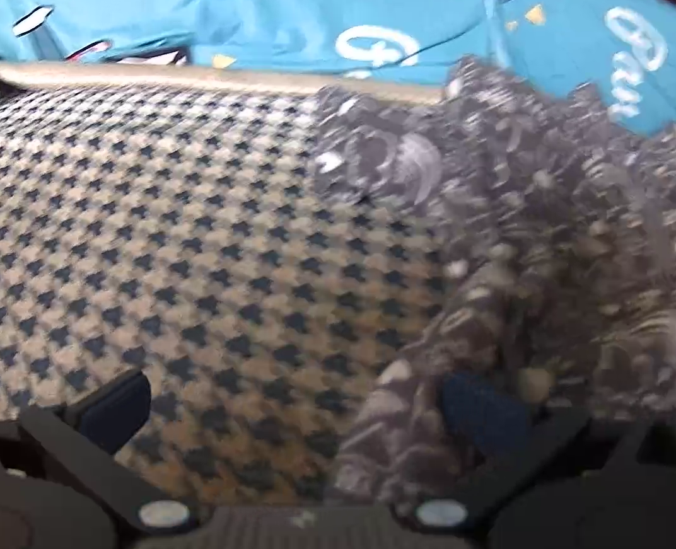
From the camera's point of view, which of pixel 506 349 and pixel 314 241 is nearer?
pixel 506 349

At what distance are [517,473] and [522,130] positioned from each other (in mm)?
278

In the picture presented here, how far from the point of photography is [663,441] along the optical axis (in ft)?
0.249

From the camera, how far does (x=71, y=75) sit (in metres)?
0.411

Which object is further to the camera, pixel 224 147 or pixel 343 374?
pixel 224 147

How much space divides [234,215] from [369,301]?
106mm

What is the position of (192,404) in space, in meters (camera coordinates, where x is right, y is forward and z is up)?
(-0.064, 0.197, -0.059)

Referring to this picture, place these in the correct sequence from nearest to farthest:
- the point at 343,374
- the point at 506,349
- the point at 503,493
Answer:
the point at 503,493 → the point at 506,349 → the point at 343,374

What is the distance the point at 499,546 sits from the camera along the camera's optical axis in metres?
0.052

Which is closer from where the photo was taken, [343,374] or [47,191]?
[343,374]

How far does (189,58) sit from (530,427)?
17.78 inches

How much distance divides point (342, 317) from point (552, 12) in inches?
15.32

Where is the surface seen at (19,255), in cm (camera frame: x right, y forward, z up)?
(-20.2, 25.0, 1.1)

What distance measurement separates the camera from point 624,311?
0.810 feet

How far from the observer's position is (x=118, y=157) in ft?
1.070

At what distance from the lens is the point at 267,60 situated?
42.4 cm

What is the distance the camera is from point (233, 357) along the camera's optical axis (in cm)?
21.9

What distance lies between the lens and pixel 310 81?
422 millimetres

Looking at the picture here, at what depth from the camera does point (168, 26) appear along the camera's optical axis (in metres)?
0.415

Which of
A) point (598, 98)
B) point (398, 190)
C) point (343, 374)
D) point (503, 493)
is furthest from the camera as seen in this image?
point (598, 98)

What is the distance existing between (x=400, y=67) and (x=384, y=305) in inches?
11.16

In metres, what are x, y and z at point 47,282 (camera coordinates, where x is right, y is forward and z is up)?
(-0.170, 0.239, -0.005)

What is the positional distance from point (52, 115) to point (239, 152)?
0.699ft
